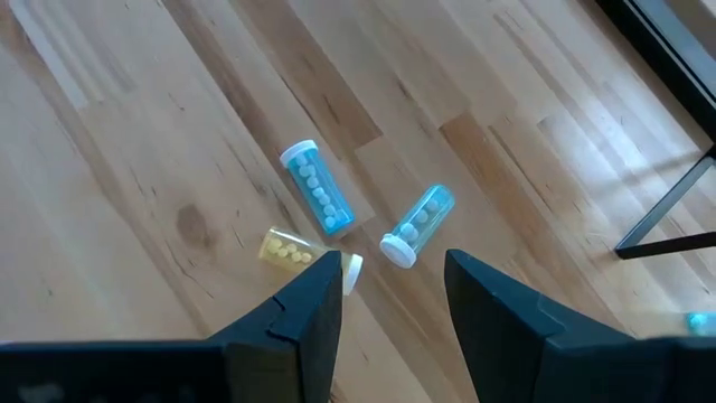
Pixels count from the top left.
### To reach the white cap located at (x=398, y=252) in this image, which way should the white-capped light blue bottle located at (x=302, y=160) go vertically?
Down.

### Given a 2 inches finger opening, is the white-capped light blue bottle narrow enough? (Y/N)
Y.

